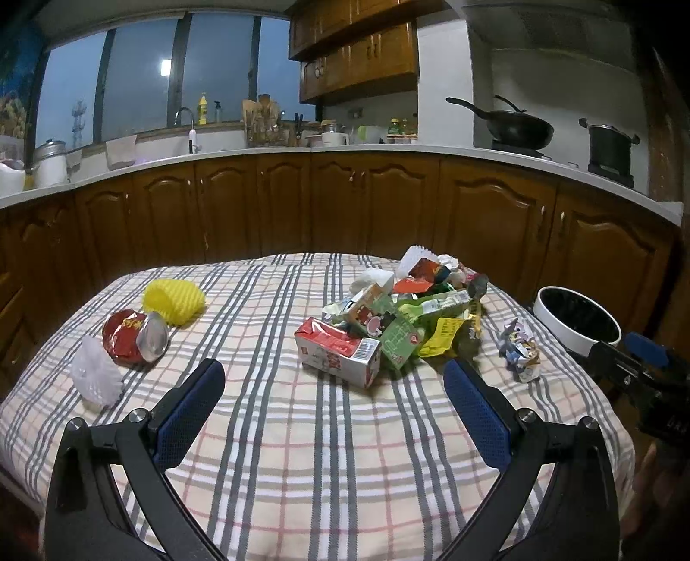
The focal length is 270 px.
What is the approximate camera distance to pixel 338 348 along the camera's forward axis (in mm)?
252

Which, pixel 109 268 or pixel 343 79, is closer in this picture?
pixel 109 268

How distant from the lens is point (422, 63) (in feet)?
3.287

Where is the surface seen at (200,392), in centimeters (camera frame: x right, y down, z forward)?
(-4.8, 3.9, 8.2)

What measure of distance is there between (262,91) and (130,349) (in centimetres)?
227.1

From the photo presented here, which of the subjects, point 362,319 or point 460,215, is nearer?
point 362,319

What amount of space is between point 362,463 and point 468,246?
35.12 inches

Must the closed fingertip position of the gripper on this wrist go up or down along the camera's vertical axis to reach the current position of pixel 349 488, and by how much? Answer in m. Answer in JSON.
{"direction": "down", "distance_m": 0.119}

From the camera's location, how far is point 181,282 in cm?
36.5

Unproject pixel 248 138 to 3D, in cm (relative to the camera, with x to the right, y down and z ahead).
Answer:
(-59.3, -101.6, 160.6)

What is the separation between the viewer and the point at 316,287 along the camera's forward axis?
0.454 metres

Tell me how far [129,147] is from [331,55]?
62.10 inches

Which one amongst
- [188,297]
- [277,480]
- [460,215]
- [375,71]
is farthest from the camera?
[375,71]

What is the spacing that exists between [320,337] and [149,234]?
4.355 ft

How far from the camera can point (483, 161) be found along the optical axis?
0.725 meters

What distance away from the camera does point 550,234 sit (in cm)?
60.6

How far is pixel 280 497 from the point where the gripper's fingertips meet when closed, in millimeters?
130

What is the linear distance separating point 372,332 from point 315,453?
0.128 metres

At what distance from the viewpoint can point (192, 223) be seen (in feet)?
4.172

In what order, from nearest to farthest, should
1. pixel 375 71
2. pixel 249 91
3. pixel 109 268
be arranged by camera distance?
pixel 109 268 < pixel 375 71 < pixel 249 91

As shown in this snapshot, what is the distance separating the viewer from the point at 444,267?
1.135ft

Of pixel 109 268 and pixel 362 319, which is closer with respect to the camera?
pixel 362 319

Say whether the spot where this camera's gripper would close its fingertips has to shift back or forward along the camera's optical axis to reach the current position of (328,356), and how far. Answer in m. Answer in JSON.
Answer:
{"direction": "forward", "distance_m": 0.126}

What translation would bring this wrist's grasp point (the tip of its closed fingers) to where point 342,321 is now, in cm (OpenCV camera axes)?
(1.1, 0.7, 16.2)

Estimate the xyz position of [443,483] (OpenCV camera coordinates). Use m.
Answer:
(0.087, 0.157, 0.151)

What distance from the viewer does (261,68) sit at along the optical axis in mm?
1644

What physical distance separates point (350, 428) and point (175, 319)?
0.279 m
